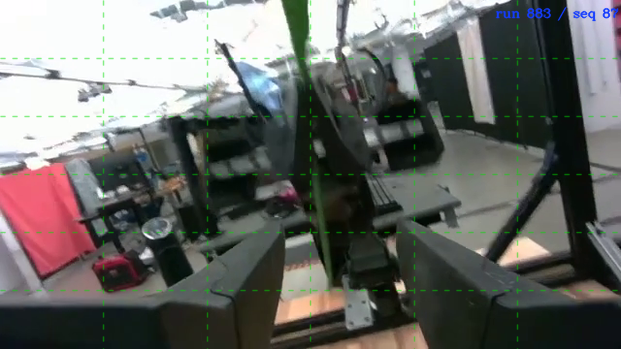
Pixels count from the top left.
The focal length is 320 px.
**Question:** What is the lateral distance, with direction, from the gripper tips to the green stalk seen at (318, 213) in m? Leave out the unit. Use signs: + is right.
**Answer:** -0.006

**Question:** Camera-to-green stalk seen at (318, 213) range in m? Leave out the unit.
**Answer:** 0.285

